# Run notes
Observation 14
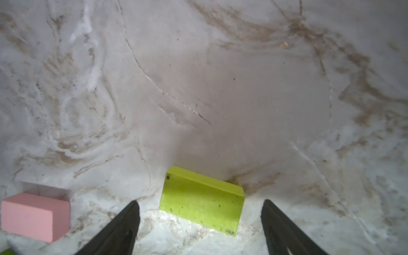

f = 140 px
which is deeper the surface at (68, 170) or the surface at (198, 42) The surface at (68, 170).
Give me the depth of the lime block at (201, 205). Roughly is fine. 11 cm.
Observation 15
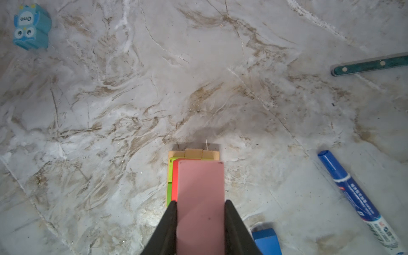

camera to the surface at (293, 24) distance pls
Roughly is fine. 22 cm.
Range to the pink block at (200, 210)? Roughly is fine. 9 cm.
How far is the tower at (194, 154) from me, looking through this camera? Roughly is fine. 20 cm.
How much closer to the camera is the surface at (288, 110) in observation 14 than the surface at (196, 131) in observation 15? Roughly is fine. 12 cm.
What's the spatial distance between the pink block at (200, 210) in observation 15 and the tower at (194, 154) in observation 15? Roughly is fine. 12 cm.
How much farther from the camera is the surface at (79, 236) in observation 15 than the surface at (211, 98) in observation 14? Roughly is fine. 11 cm.
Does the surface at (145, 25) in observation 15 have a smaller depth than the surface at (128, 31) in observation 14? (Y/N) N.
